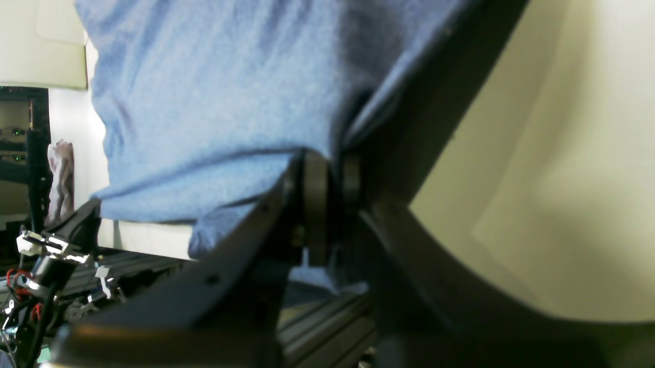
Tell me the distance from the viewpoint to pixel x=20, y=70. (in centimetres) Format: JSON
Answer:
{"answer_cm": 54.5}
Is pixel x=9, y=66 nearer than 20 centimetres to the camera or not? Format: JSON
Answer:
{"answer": false}
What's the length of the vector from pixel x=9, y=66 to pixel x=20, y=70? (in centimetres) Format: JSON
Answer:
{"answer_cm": 1.7}
